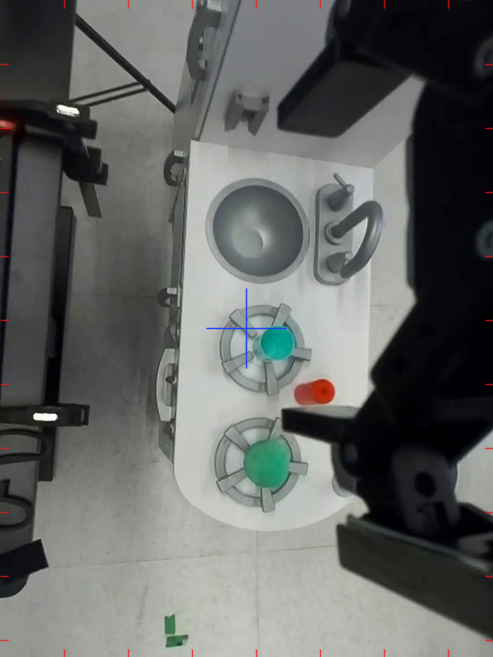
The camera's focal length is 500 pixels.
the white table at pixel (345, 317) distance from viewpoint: 79 centimeters
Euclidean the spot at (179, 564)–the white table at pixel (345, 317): 73 centimeters
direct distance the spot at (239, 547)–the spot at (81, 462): 42 centimeters
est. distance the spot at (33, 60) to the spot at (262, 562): 110 centimeters
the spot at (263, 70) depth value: 60 centimeters
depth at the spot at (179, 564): 114 centimeters
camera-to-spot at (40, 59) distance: 48 centimeters
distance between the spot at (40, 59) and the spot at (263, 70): 25 centimeters
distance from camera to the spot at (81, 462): 111 centimeters
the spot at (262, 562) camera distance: 118 centimeters
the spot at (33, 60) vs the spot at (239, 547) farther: the spot at (239, 547)
